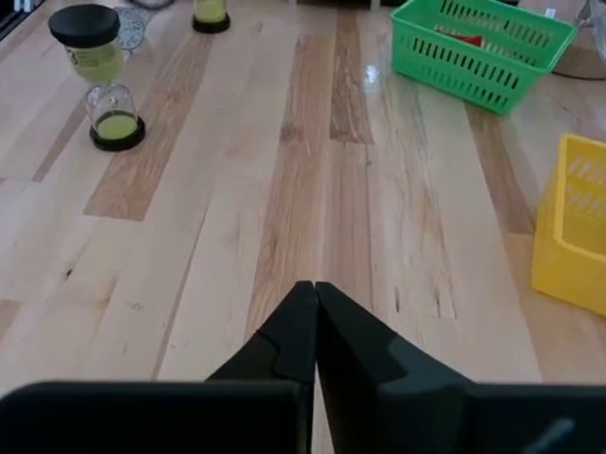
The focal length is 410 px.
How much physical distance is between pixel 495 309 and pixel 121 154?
0.989ft

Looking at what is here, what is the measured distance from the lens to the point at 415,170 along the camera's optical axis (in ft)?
1.149

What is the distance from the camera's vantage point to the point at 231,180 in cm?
32.3

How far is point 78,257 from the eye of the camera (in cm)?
26.4

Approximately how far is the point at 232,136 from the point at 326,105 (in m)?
0.101

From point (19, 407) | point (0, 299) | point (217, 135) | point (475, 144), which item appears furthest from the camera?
point (475, 144)

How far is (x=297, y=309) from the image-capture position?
8.7 cm

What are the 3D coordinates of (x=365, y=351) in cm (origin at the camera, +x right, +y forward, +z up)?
(1.0, 6.9, -2.1)

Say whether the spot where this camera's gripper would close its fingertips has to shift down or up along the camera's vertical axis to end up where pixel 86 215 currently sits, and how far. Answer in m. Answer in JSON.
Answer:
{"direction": "up", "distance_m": 0.028}

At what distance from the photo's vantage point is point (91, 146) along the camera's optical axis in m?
0.333

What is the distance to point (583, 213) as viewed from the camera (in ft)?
1.077

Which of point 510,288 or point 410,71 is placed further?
point 410,71

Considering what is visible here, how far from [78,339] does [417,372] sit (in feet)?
0.748

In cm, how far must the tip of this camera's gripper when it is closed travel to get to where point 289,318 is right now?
2.8

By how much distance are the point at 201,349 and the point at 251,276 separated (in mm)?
58

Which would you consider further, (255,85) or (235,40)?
(235,40)

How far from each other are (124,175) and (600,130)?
1.434 ft

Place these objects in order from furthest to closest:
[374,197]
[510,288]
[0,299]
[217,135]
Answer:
[217,135]
[374,197]
[510,288]
[0,299]

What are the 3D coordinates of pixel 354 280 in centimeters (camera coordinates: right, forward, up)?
(3.3, 27.6, -3.6)

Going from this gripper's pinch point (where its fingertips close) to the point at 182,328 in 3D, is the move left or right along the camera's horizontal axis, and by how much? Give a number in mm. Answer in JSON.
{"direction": "left", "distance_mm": 76}

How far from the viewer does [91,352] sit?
0.743 ft

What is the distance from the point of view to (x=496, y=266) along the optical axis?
0.966ft

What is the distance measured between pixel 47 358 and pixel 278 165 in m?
0.211

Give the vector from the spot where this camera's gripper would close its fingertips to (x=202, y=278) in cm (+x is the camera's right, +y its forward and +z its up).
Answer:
(-6.9, 15.6, -1.4)

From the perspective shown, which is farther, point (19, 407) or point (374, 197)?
point (374, 197)

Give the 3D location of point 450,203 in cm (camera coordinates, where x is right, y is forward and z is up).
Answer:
(11.4, 33.0, 1.8)

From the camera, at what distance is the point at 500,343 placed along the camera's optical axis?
0.257m
